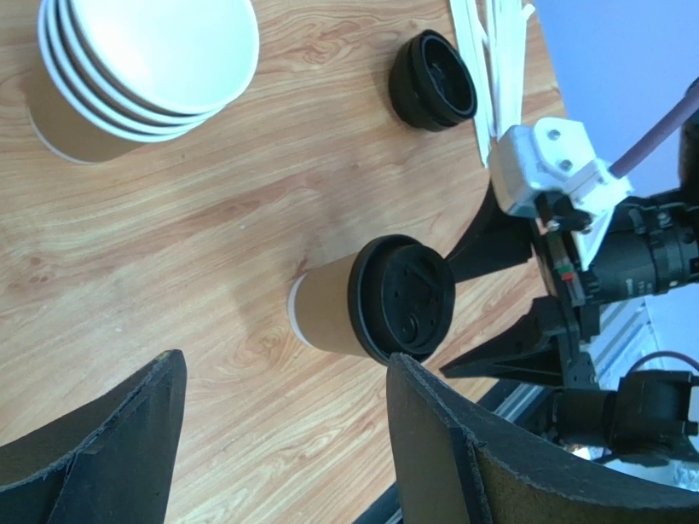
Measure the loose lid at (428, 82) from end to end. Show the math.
True size ≈ 8.4 cm
Endpoints: (410, 40), (447, 128)
Size in pixels = sqrt((447 - 410)^2 + (128 - 40)^2) = 95 px
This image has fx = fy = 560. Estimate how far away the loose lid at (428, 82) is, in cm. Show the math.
Distance = focal length * true size / size in pixels = 560 * 8.4 / 95 = 49.5 cm
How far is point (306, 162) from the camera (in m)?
0.449
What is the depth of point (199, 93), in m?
0.244
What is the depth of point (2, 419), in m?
0.302
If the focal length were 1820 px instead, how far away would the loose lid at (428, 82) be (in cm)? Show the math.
Distance = focal length * true size / size in pixels = 1820 * 8.4 / 95 = 160.9 cm
